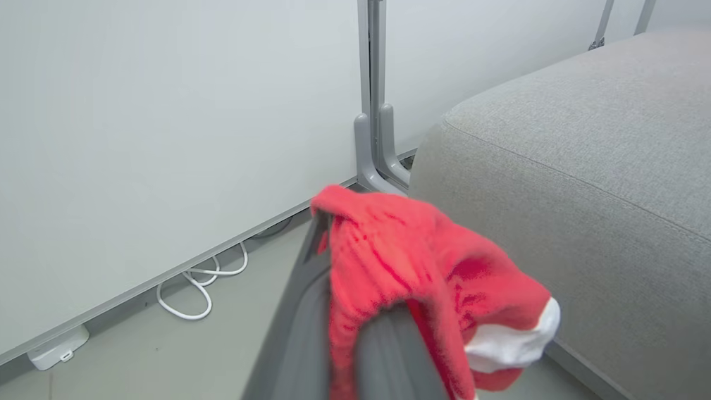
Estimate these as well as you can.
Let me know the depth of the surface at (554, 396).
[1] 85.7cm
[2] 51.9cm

[2]

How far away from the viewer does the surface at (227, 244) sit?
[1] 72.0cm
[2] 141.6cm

[1]

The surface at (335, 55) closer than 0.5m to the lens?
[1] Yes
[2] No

[2]

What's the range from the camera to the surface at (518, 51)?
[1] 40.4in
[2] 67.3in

[1]

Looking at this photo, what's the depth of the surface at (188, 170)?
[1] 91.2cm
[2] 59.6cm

[2]

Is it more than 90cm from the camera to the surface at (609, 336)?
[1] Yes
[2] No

[2]

